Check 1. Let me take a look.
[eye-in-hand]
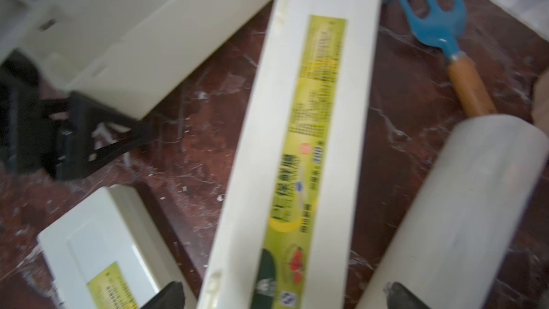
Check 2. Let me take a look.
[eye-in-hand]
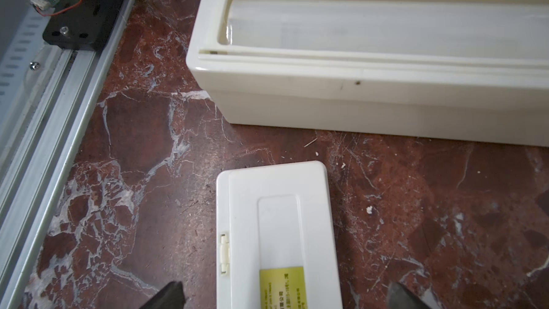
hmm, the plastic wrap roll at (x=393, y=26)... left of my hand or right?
right
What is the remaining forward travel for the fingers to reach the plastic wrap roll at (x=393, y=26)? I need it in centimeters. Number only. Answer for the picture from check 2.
9.9
